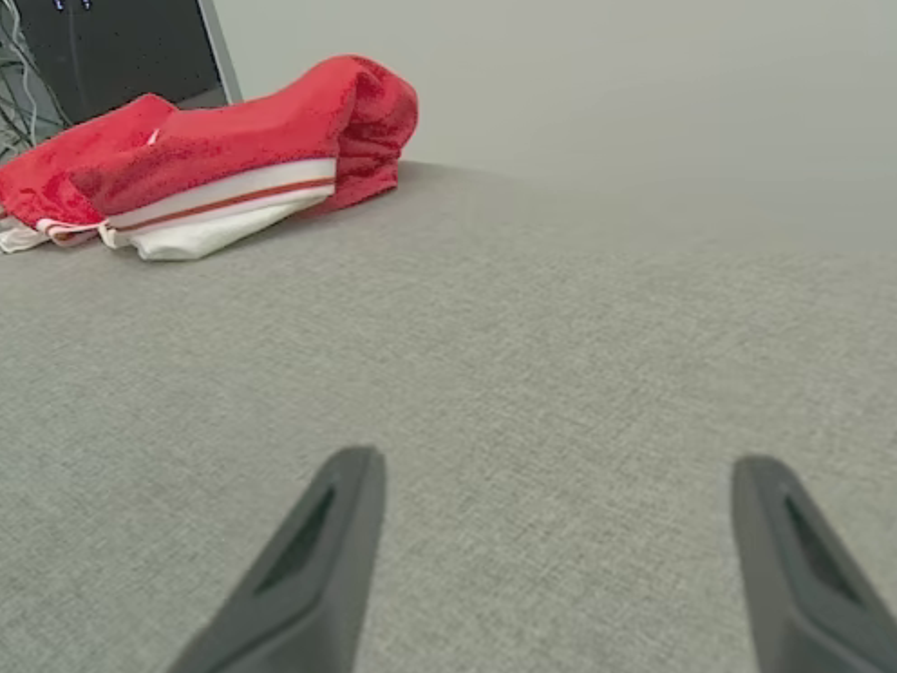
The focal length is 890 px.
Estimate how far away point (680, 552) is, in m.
0.211
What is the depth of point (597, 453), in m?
0.246
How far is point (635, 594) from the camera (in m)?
0.202
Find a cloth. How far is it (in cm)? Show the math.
Position in the image: (165, 180)
Opposite edges: (189, 111), (218, 249)
Span in the image = √((218 − 189)² + (249 − 111)²) = 141 px
True span ≈ 6.6 cm
Depth = focal length × true span ÷ span in the image = 890 × 6.6 ÷ 141 = 41.7 cm
